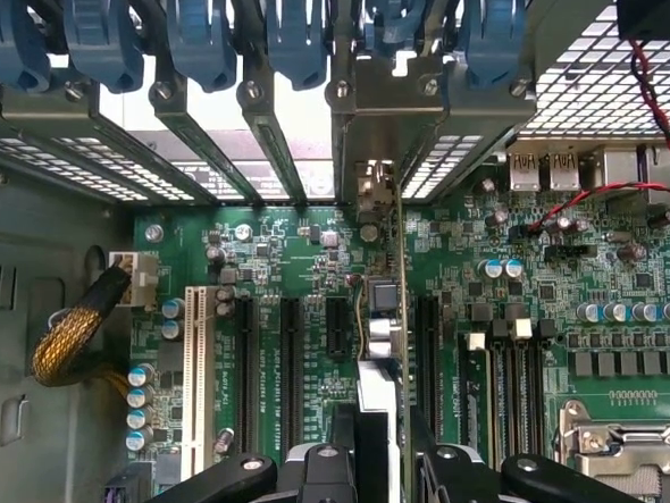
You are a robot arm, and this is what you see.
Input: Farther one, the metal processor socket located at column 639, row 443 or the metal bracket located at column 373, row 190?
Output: the metal processor socket
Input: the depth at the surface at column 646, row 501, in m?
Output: 0.195 metres
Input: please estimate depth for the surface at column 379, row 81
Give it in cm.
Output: 10.3 centimetres
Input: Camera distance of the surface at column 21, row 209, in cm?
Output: 14.9 centimetres
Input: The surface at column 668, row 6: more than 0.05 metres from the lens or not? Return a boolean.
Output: true
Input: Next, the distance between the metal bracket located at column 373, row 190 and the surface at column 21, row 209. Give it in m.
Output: 0.118 metres
